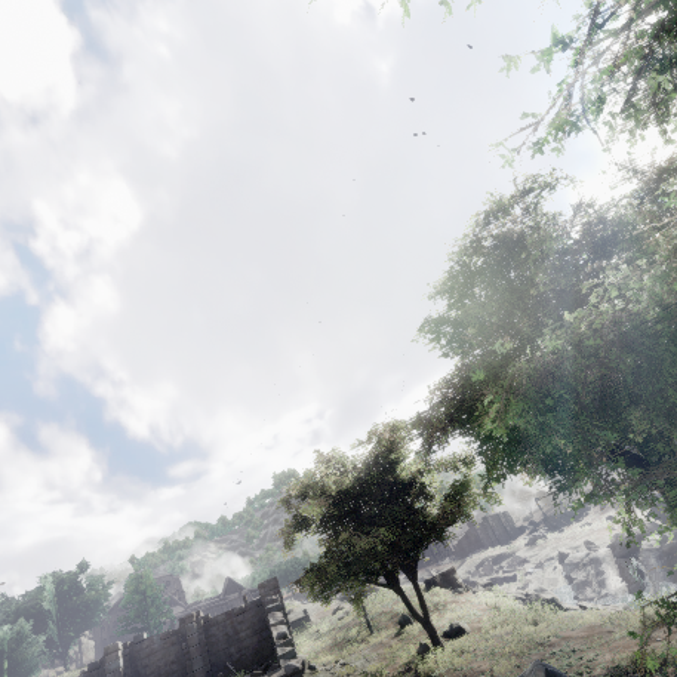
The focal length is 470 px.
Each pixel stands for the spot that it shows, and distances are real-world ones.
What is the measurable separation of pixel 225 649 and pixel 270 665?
7.85 m

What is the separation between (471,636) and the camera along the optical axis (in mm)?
19800

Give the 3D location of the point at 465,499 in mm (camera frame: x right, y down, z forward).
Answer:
(5141, 6602, 18586)

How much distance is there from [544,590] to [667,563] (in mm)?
10308

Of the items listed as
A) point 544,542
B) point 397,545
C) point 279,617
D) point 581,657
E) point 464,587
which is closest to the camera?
point 581,657

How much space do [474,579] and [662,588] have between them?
37833 millimetres

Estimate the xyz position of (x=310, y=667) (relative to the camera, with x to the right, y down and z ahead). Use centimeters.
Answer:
(-126, 1524, 2107)

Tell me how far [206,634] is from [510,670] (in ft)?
70.6

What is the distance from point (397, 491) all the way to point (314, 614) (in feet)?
116

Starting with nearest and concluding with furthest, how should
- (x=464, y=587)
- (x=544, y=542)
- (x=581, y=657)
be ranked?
(x=581, y=657), (x=464, y=587), (x=544, y=542)

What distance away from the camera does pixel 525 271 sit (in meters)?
13.1

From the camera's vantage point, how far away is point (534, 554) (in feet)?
214

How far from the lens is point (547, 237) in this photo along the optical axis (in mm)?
9955

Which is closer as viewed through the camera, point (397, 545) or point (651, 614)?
point (651, 614)

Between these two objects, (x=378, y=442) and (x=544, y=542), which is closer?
(x=378, y=442)

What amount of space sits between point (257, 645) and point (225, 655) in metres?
1.87

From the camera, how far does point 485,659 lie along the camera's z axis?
14386mm

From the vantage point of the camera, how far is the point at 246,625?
93.9ft

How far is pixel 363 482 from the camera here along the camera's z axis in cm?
2064

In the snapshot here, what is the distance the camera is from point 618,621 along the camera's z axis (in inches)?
579

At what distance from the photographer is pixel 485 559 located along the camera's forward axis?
75.5 meters

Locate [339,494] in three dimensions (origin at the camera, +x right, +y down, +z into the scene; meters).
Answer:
(0.10, 6.82, 20.03)

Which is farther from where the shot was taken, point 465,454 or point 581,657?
point 465,454
